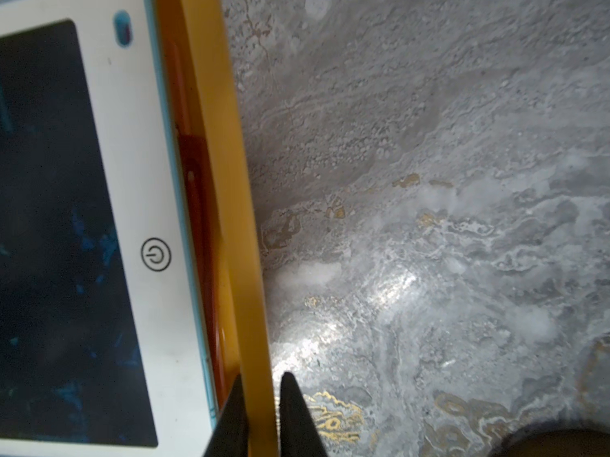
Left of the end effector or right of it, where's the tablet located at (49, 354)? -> Should be left.
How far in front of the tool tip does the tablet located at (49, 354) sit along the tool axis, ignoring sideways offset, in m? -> That'd be 0.029 m.
